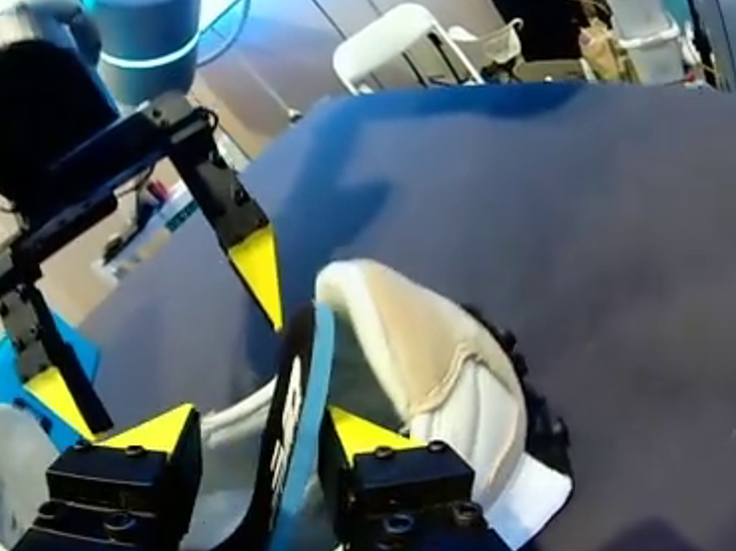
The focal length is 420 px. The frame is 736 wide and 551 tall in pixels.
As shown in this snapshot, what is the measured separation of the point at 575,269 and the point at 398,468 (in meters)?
0.180

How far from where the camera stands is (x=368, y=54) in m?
1.395

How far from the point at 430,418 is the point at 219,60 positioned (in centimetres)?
213.0

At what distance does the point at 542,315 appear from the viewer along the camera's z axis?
212mm

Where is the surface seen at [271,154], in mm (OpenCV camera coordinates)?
(-191, -247, 814)

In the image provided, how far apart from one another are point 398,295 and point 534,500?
9.8 centimetres

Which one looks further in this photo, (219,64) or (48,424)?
(219,64)

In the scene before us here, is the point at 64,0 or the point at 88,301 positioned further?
the point at 88,301

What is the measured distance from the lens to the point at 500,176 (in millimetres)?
319

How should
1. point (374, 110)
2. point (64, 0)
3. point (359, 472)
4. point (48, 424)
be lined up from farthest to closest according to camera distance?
point (374, 110) → point (48, 424) → point (64, 0) → point (359, 472)

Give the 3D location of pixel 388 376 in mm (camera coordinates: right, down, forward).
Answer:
(6, 24, 101)

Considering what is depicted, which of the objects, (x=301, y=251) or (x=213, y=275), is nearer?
(x=301, y=251)

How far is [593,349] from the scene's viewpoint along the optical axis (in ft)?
0.590

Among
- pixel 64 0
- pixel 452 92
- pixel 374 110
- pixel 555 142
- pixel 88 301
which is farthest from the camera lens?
pixel 88 301

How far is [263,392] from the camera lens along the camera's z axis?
0.152 metres

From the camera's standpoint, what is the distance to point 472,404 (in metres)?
0.106

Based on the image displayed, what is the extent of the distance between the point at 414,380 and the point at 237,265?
0.277 ft

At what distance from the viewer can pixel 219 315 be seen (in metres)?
0.427

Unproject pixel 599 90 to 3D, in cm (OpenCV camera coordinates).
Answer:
(21.8, -15.3, 30.9)

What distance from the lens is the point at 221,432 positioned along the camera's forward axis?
144 mm

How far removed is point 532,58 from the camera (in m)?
2.223

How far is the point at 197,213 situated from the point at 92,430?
783 mm

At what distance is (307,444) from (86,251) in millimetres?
2602
